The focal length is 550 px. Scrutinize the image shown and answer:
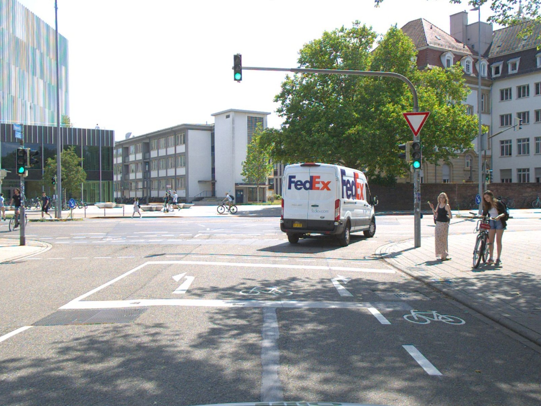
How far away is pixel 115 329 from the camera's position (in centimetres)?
639

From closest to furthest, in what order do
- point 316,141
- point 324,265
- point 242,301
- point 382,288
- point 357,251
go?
point 242,301
point 382,288
point 324,265
point 357,251
point 316,141

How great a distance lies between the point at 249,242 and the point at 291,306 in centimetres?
1075

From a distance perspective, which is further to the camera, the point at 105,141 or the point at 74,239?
the point at 105,141

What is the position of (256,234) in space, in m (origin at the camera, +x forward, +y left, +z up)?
(22.03, 0.57, -1.21)

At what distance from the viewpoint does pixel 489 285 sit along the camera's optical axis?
31.0 ft

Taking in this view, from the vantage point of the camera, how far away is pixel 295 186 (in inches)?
675

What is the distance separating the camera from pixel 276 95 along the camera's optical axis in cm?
5299

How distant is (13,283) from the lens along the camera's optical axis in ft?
34.6

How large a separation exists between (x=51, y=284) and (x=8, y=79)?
243ft

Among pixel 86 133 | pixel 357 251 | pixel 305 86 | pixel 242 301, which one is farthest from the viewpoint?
pixel 86 133

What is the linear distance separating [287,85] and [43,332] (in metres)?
47.9

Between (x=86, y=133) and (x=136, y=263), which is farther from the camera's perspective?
(x=86, y=133)

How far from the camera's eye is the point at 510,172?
68188mm

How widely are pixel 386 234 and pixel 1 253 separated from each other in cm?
1397

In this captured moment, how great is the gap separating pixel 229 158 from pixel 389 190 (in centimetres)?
3402

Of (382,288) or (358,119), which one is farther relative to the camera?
(358,119)

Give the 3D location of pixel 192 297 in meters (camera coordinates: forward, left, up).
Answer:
(8.46, 1.20, -1.40)

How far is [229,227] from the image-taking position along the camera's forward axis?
26.8 metres

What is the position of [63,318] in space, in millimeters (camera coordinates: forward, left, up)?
(7206, 2739, -1446)

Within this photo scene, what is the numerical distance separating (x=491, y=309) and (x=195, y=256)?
26.9 ft

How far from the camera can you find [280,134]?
165 ft

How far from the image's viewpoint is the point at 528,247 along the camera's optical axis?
15.1 metres
